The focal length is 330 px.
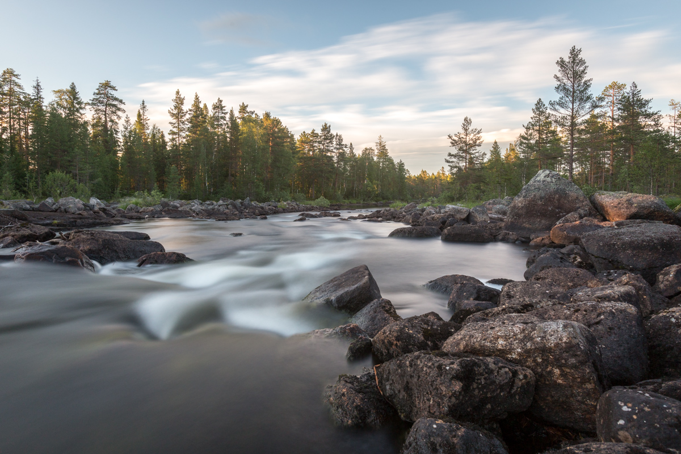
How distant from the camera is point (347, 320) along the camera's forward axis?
5.59 metres

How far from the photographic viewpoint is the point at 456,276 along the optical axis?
750cm

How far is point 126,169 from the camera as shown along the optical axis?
51656 mm

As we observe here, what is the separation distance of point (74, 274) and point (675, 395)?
10.6 meters

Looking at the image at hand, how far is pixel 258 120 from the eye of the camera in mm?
69312

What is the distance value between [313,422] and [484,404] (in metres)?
1.60

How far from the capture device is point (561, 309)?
12.1ft

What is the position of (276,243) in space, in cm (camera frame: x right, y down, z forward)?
(-319, 81, 1641)

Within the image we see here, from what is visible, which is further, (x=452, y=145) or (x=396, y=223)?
(x=452, y=145)

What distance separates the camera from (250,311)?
647 centimetres

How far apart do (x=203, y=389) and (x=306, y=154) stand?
219 ft

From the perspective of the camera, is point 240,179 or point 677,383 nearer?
point 677,383

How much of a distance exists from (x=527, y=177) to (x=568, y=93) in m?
31.8

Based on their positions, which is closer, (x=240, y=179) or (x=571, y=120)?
(x=571, y=120)

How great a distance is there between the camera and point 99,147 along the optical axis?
48.9 m

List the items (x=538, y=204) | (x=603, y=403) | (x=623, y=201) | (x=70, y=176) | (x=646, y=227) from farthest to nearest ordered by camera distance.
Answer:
(x=70, y=176)
(x=538, y=204)
(x=623, y=201)
(x=646, y=227)
(x=603, y=403)

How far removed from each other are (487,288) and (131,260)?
9683 mm

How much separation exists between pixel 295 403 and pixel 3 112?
68.1m

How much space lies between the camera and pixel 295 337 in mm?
5094

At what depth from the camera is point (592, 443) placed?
6.63ft

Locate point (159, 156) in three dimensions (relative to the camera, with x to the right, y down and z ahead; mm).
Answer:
(-32900, -12820, 59500)

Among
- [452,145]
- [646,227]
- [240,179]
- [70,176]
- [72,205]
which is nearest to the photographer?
[646,227]

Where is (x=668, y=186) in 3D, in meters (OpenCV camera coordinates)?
(52.25, -6.47, 52.28)
